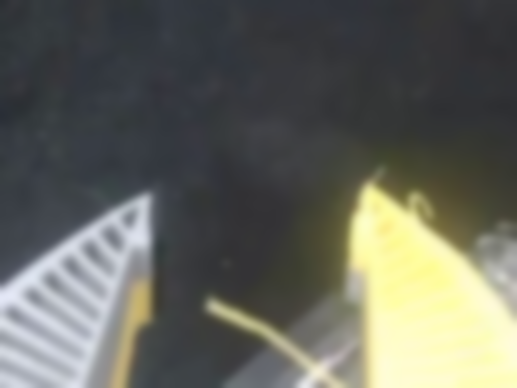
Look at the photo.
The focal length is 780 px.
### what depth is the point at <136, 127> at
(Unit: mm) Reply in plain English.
Approximately 173mm.

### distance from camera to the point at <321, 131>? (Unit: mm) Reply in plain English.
179mm or so.

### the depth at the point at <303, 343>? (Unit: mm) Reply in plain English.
That's 166mm.

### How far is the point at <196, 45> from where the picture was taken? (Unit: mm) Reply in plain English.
The camera is 178mm from the point at <196, 45>.

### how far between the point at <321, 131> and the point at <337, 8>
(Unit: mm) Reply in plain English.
Best guess: 31mm.

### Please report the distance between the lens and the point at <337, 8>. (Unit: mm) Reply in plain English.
It's roughly 184mm from the lens.

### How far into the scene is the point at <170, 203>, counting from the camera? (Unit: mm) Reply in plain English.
The depth is 171mm.

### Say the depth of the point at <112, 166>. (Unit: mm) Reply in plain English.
171mm from the camera.

